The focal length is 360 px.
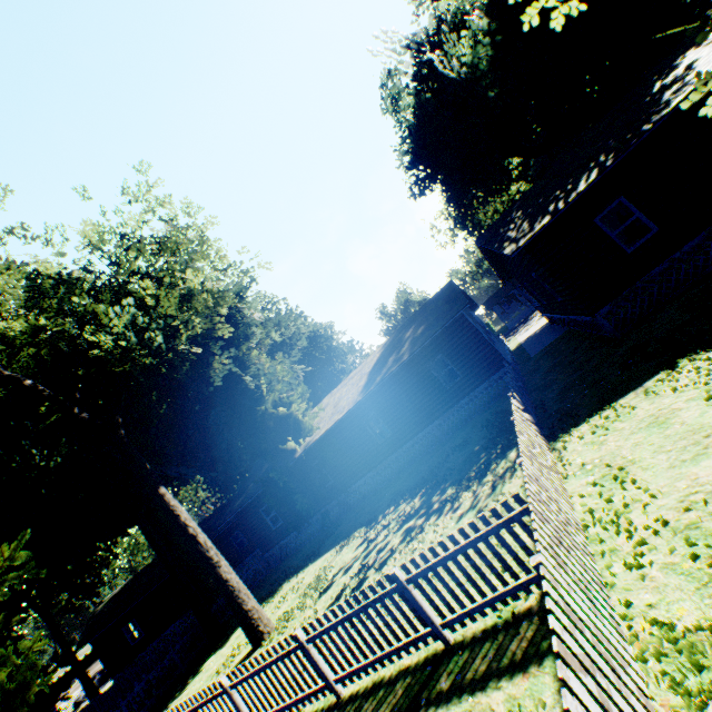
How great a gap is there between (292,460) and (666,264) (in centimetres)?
1897

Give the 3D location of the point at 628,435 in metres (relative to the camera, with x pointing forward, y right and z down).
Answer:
(6.72, 5.14, 1.50)

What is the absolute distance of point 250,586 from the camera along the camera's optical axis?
22.1 m

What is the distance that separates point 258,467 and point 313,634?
73.7ft

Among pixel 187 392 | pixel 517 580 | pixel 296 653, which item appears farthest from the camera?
pixel 187 392

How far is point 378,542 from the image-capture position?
482 inches

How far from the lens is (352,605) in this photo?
607cm

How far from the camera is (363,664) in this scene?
6.07 meters

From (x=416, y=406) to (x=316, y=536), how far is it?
35.5 ft

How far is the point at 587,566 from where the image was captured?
4.27m

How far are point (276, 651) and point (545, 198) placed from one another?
15870mm

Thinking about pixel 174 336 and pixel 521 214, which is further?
pixel 174 336

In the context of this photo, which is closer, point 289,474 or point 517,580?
point 517,580

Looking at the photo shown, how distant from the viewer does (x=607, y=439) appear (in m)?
7.11

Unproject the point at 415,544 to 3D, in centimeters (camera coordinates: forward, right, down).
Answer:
(972, 162, 515)

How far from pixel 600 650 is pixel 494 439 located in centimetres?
983

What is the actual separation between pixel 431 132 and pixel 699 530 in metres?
32.3

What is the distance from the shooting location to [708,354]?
710 cm

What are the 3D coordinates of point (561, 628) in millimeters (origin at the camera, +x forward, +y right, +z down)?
(2727, 1572, 2083)

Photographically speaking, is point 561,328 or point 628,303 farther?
point 561,328

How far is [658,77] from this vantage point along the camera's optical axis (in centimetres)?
1333

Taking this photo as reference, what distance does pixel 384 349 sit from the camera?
2284 centimetres

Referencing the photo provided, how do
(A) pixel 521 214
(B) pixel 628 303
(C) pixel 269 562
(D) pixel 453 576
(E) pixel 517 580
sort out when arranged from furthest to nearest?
(C) pixel 269 562 → (A) pixel 521 214 → (B) pixel 628 303 → (D) pixel 453 576 → (E) pixel 517 580
